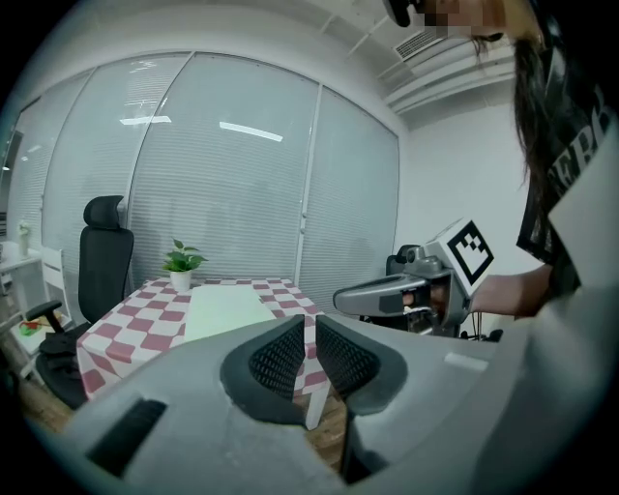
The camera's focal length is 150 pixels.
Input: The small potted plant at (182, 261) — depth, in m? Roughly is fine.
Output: Its depth is about 0.52 metres.
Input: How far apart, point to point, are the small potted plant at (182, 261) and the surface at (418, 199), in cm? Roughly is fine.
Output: roughly 194 centimetres
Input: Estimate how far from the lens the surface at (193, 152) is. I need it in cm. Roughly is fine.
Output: Estimated at 62 centimetres.
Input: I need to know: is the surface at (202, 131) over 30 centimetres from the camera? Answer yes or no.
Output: yes
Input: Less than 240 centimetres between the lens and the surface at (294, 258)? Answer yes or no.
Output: yes
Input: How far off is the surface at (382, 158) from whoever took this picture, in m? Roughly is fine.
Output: Estimated at 1.28 metres.
